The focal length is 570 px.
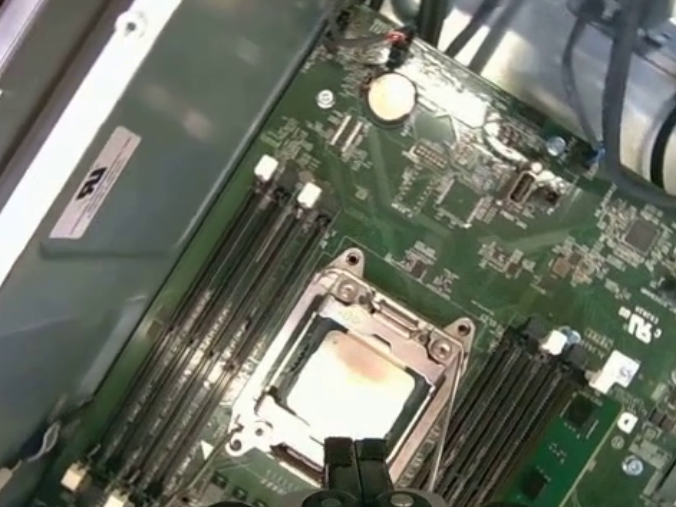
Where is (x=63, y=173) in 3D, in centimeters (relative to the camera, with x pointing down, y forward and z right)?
(-1.4, 9.5, -4.7)

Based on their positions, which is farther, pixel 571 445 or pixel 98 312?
pixel 571 445

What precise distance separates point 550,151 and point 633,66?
0.062 meters

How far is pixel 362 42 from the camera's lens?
24.4 centimetres

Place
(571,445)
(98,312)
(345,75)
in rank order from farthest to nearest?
1. (345,75)
2. (571,445)
3. (98,312)

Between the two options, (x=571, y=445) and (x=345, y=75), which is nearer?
(x=571, y=445)

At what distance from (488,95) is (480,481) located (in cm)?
16.4

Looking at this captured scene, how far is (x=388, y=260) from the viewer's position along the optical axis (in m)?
0.245

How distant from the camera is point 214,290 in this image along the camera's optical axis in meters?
0.241

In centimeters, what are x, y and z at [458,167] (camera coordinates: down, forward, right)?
(-3.7, 24.5, 5.2)

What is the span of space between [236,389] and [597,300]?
15.9 cm

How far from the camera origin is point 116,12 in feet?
0.309

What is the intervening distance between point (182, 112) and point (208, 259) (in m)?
0.093

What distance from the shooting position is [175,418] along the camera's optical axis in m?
0.241

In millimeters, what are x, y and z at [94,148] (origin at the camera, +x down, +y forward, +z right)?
(-18, 98, -43)

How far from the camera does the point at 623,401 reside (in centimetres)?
24.7

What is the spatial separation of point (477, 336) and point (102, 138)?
186mm

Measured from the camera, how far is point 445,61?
0.804 ft

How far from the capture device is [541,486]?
0.733 feet

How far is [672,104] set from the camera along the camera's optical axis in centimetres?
25.9

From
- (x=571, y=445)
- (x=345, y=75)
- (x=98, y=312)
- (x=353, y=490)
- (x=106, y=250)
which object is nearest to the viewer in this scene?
(x=353, y=490)

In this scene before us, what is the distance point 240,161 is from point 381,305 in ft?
0.280

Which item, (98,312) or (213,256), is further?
(213,256)
